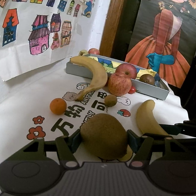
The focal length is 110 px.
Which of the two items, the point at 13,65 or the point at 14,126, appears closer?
the point at 14,126

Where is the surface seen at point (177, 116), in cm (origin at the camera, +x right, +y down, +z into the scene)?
(23.7, 5.1, 26.7)

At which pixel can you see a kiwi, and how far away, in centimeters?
(104, 135), 11.8 centimeters

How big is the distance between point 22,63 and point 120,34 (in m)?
0.767

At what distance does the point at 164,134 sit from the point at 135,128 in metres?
0.060

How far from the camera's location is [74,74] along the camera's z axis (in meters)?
0.360

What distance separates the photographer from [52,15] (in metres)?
0.238

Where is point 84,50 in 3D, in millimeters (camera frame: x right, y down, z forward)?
(-75, -251, 550)

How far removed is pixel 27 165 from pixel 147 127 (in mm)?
186

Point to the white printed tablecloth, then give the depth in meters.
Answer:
(20, 108), 0.182 meters

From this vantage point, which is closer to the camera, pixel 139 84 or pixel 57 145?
pixel 57 145

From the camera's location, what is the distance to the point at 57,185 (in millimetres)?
38

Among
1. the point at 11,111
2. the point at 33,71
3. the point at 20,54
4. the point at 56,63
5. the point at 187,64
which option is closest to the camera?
the point at 11,111

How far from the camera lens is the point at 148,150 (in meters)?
0.071

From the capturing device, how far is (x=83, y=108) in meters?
0.225

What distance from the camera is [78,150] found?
0.468 ft

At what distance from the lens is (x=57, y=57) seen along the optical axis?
1.170 feet

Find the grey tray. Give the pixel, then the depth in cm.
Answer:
(151, 88), 31.3 cm

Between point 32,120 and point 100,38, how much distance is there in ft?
2.036

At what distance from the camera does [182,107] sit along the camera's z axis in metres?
0.324
